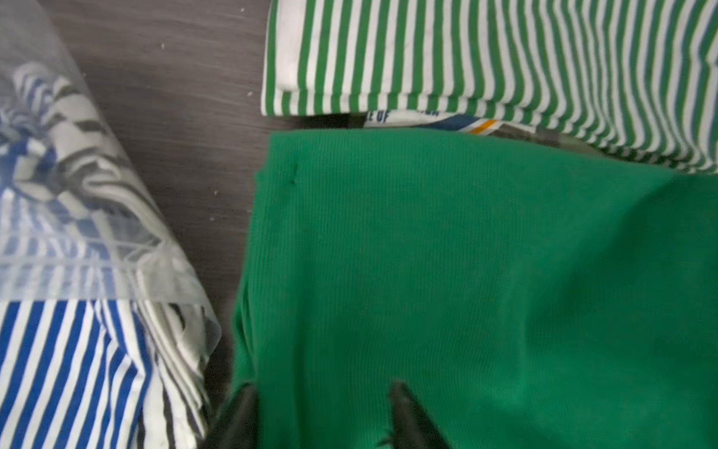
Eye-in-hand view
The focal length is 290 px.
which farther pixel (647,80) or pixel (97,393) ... pixel (647,80)
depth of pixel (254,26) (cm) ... 16.5
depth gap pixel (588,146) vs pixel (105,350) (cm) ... 3.0
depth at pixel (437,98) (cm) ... 14.5
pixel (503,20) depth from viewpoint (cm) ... 15.6
